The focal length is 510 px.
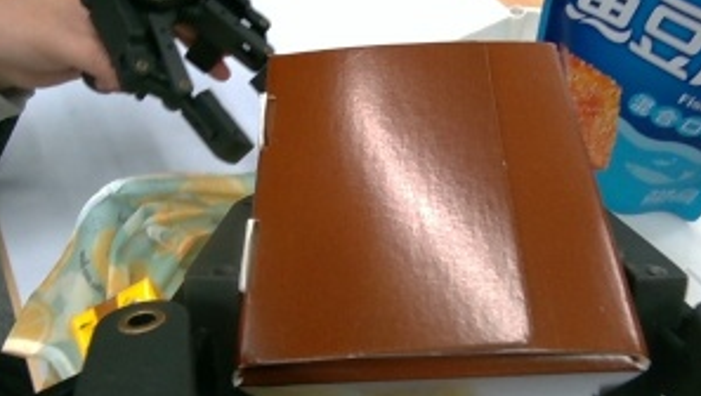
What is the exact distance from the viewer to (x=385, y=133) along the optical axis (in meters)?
0.084

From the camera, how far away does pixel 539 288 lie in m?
0.068

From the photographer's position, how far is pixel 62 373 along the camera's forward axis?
0.288 metres

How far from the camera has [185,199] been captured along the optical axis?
0.359 metres

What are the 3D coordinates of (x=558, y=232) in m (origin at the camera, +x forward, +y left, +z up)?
(0.072, -0.030, -0.005)

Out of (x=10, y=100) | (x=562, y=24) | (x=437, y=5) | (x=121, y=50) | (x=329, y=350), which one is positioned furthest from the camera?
(x=437, y=5)

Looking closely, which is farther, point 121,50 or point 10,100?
point 10,100

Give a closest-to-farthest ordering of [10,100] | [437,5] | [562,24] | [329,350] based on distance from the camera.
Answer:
[329,350], [562,24], [10,100], [437,5]

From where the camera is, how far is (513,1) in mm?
552

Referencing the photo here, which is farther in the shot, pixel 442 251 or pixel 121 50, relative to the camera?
pixel 121 50

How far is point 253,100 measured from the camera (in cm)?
47.8

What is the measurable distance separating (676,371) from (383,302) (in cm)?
4.4

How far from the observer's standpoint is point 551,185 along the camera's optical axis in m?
0.076

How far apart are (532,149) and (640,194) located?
32.7cm

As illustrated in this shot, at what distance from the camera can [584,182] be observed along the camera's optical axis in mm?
76

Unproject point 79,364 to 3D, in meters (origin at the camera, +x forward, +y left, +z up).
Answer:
(0.291, 0.150, -0.092)

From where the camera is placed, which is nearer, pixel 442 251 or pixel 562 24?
pixel 442 251

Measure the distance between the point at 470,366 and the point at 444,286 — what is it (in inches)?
0.44

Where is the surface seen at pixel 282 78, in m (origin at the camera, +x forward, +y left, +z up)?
(0.091, 0.012, 0.021)

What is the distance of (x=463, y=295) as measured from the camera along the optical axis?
6.9cm

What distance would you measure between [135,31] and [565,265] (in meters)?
0.266

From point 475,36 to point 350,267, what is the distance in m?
0.426
